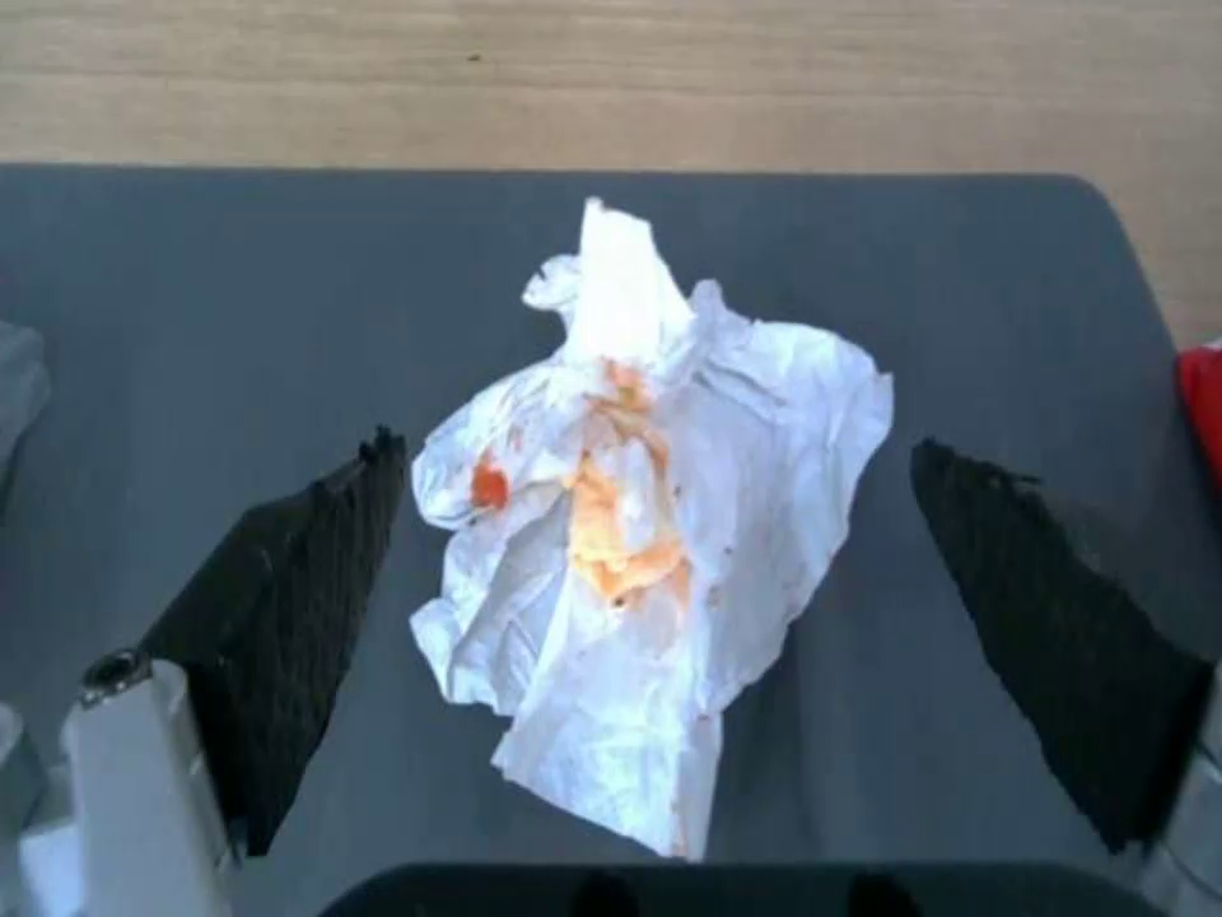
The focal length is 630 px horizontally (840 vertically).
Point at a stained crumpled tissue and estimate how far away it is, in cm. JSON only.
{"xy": [649, 536], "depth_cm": 12.7}
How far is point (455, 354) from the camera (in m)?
0.154
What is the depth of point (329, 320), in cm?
15.2
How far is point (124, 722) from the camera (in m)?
0.062
